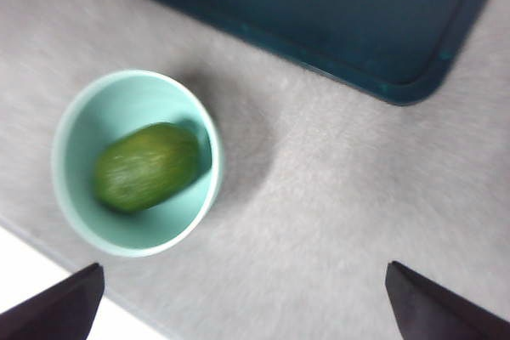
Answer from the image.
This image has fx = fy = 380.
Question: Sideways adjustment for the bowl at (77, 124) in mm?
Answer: left 117mm

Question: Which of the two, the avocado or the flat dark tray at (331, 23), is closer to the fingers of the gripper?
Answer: the avocado

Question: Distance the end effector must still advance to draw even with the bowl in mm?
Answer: about 162mm

